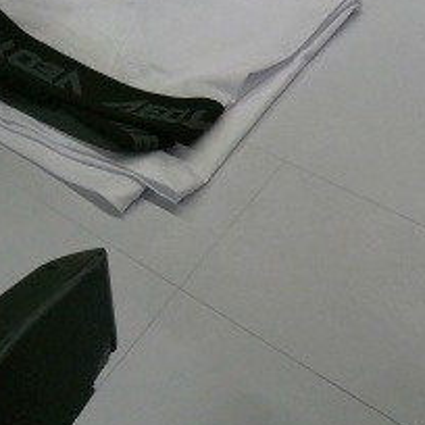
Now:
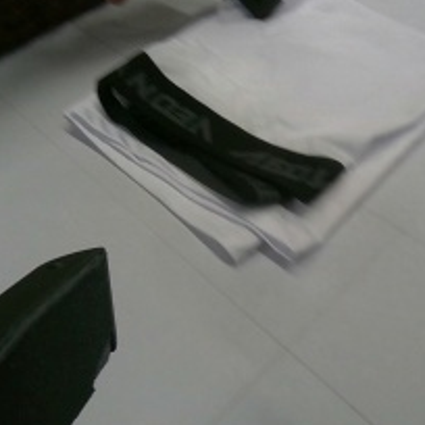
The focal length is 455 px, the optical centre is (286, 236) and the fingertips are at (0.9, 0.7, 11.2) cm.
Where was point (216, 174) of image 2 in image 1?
[90, 127]
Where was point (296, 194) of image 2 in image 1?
[178, 138]
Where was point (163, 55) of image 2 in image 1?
[18, 7]
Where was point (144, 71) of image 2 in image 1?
out of view
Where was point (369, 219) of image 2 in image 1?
[253, 154]
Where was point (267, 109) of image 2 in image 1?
[140, 57]
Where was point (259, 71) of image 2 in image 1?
[128, 20]
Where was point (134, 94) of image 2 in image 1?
out of view
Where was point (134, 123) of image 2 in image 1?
out of view
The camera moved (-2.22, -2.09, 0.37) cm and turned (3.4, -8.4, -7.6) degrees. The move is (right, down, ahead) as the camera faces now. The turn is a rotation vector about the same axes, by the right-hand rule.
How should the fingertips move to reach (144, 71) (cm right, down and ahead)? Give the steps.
Match in image 1: out of view, so can't triangulate
Depth by eye ≈ 29.3 cm
Right of the camera = (x - centre x) · depth / focal length = (144 - 286) · 29.3 / 455 = -9.1 cm
Down from the camera = (y - centre y) · depth / focal length = (71 - 236) · 29.3 / 455 = -10.6 cm
Offset = (right, down, depth) - fingertips = (-9.1, -10.6, 29.3) - (0.9, 0.7, 11.2) = (-10.0, -11.3, 18.1) cm
Is that point where the fingertips would close? no
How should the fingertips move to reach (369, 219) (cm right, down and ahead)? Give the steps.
Match in image 1: (253, 154)
Lens distortion: small
With the camera's turn undone = (253, 154) rotated by (-3.4, 8.4, 7.6) degrees = (329, 182)
Disparity in x = 329 - 369 = -40 px
Pixels from centre = 329 - 286 = 43 px
Depth = (focal length · move right - pixels from centre · move ahead) / disparity = (455 · (-2.22) - 43 · 0.37) / (-40) = (-1010.1 - 15.91) / (-40) = -1026.01 / (-40) = 25.7 cm
Right of the camera = (x - centre x) · depth / focal length = (369 - 286) · 25.7 / 455 = 4.7 cm
Down from the camera = (y - centre y) · depth / focal length = (219 - 236) · 25.7 / 455 = -1.0 cm
Offset = (right, down, depth) - fingertips = (4.7, -1.0, 25.7) - (0.9, 0.7, 11.2) = (3.8, -1.7, 14.5) cm
Is that point where the fingertips would close? no
